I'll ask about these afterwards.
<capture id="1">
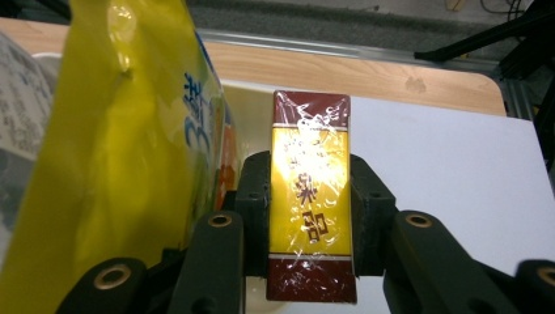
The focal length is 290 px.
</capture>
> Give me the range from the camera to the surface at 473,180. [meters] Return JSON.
{"answer_m": 0.268}
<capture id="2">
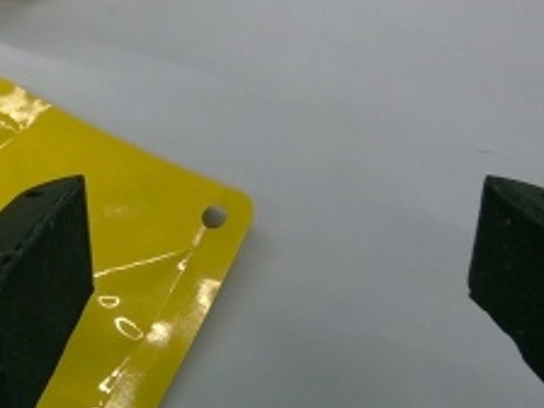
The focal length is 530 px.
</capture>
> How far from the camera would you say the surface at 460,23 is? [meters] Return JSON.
{"answer_m": 0.222}
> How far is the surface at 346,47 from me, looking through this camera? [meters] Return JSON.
{"answer_m": 0.199}
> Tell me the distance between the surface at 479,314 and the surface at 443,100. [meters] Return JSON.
{"answer_m": 0.080}
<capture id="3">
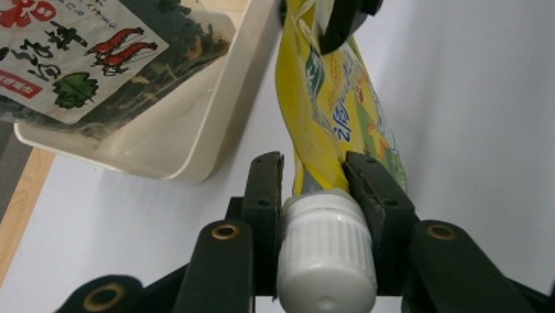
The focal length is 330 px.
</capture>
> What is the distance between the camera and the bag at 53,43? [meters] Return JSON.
{"answer_m": 0.198}
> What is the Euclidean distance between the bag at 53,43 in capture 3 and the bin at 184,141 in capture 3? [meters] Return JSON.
{"answer_m": 0.135}
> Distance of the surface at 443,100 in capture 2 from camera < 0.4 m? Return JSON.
{"answer": true}
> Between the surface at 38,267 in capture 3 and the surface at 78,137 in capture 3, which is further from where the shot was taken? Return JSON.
{"answer": "surface at 38,267 in capture 3"}
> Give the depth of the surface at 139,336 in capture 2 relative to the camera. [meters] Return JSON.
{"answer_m": 0.125}
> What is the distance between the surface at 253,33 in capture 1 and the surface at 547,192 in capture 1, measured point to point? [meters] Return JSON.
{"answer_m": 1.124}
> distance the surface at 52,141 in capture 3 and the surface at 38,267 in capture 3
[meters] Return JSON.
{"answer_m": 0.156}
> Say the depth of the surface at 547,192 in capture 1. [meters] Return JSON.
{"answer_m": 0.265}
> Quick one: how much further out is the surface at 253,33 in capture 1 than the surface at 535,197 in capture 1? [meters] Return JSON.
{"answer_m": 0.918}
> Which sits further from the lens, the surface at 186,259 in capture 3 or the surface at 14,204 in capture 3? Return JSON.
{"answer": "surface at 14,204 in capture 3"}
